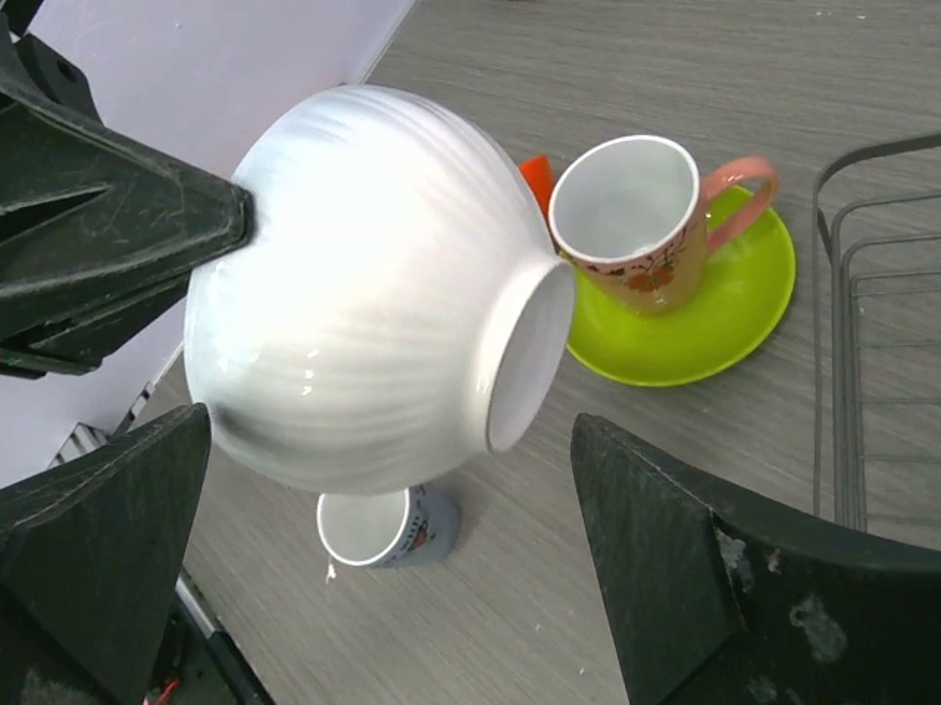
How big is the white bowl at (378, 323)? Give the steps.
True span ≈ 9.9 cm
Edge pixels: (304, 488), (460, 118)
Span in pixels = √((460 − 304)² + (488 − 118)²) = 402 px
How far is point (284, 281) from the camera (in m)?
0.139
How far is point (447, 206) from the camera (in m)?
0.142
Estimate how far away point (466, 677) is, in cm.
40.4
